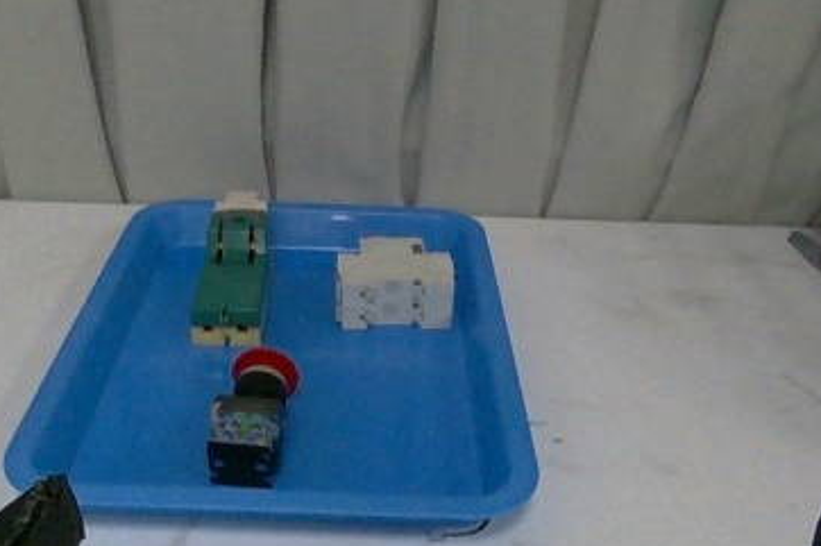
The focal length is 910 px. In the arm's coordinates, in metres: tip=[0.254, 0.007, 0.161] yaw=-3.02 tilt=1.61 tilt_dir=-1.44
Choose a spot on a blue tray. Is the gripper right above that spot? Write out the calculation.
Blue tray: pixel (497, 442)
Spot straight below the gripper: below the picture
Gap right in the picture ≈ 0.077 m
Gap up in the picture ≈ 0.307 m
Picture right, in the arm's axes = (cos(yaw), sin(yaw)) = (cos(-3.02), sin(-3.02)) = (-0.993, -0.121)
Picture up, in the arm's axes = (-sin(yaw), cos(yaw)) = (0.121, -0.993)
Move = gap right × picture right + gap up × picture up = 0.077 × (-0.993, -0.121) + 0.307 × (0.121, -0.993) = (-0.039, -0.314) m
Goal = tip + move = (0.254, 0.007) + (-0.039, -0.314) = (0.215, -0.307) m
Length of the move = √((-0.039)² + (-0.314)²) = 0.316 m
Lined up (within 0.02 m)? 0.316 ≥ 0.02, so no
